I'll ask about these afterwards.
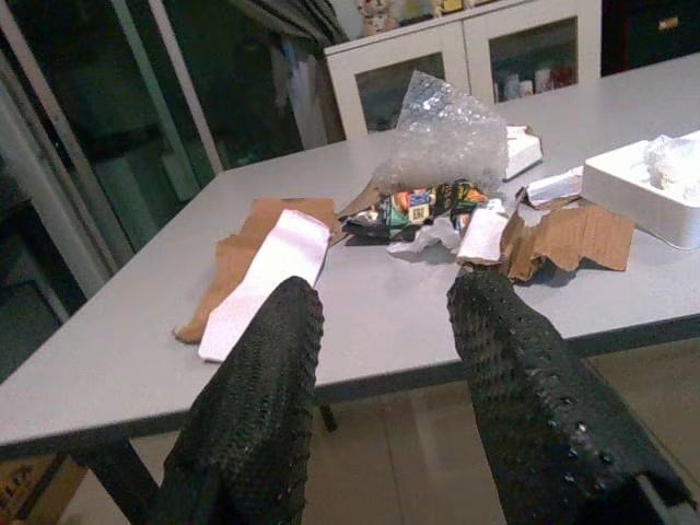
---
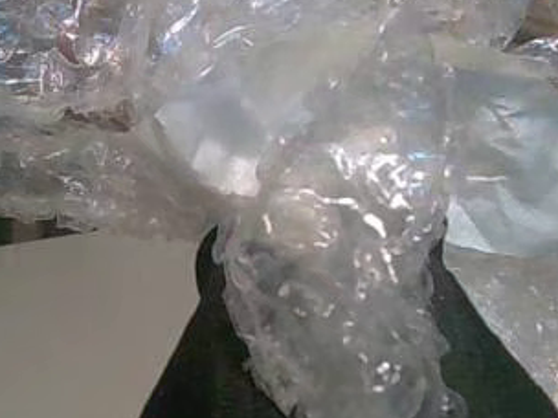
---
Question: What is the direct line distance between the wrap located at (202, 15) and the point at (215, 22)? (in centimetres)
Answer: 0.2

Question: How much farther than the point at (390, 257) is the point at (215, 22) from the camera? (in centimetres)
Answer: 2.4

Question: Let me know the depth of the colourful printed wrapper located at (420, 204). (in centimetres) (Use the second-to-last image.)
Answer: 37.8

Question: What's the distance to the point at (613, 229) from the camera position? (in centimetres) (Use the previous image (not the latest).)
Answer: 28.6

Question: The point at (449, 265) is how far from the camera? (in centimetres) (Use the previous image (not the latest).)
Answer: 32.7

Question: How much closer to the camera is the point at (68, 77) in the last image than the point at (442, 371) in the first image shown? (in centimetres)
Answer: 14.0

